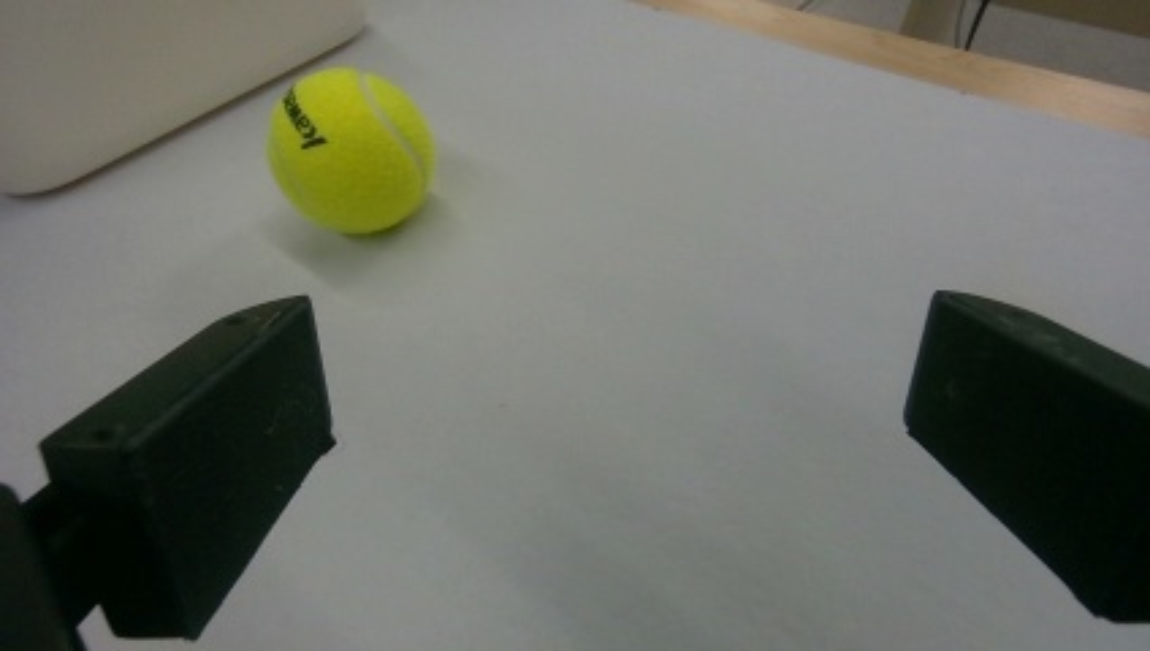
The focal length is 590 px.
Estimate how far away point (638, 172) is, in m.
0.289
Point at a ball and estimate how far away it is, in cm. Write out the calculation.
Pixel: (348, 134)
Edge pixels: (267, 150), (432, 150)
Apparent span = 432 - 267 = 165 px
Physical span ~ 6.3 cm
Distance from the camera = focal length * physical span / apparent span = 590 * 6.3 / 165 = 22.5 cm
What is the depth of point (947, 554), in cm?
16.7
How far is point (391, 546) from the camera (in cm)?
17.5
